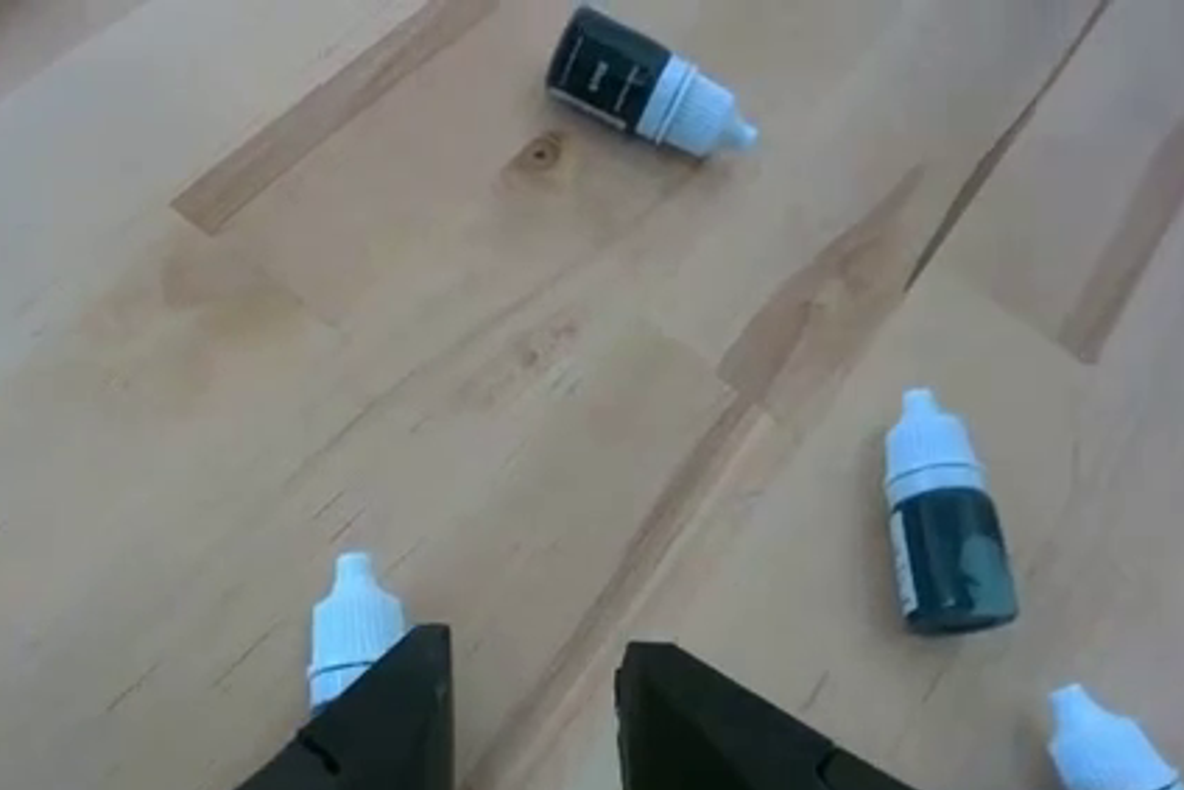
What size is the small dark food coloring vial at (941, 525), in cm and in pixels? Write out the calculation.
Physical size ≈ 4.9 cm
Edge pixels: (912, 392), (965, 632)
Size in pixels = √((965 - 912)² + (632 - 392)²) = 246 px
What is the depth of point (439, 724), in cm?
8.3
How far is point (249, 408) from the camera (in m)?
0.172
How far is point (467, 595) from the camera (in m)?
0.164
